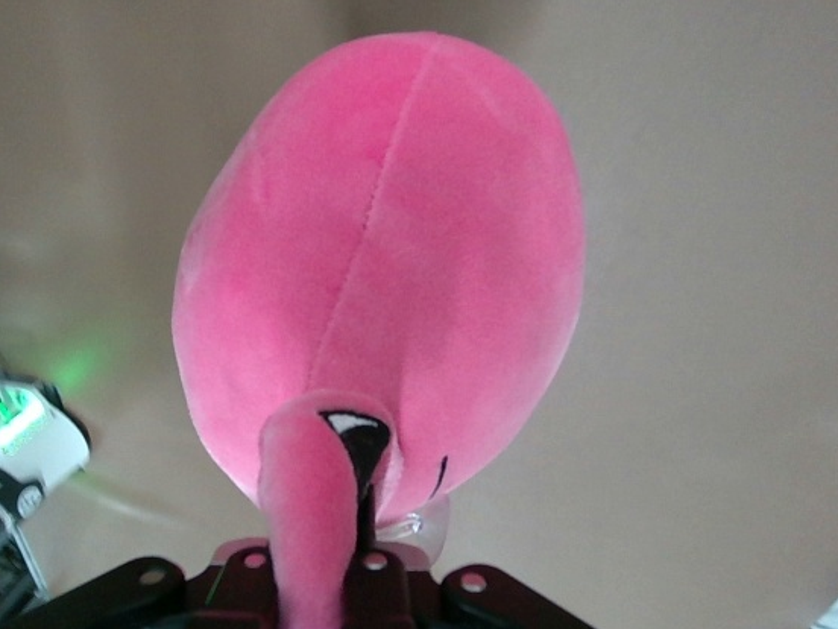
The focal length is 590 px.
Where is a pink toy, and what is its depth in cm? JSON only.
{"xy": [381, 269], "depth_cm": 15.2}
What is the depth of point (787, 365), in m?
0.48
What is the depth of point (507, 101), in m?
0.18
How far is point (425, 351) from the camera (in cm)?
15.1
